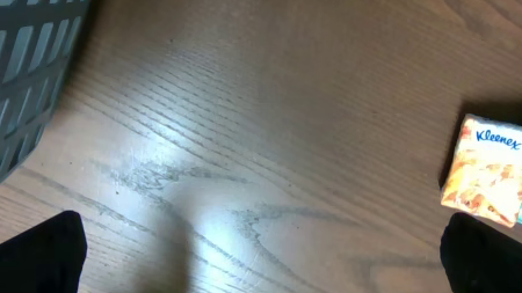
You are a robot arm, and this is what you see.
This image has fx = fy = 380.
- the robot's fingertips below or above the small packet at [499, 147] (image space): below
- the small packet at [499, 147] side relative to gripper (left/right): right
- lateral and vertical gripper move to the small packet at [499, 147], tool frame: right by 0.179 m, then down by 0.083 m
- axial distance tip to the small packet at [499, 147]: 0.166 m
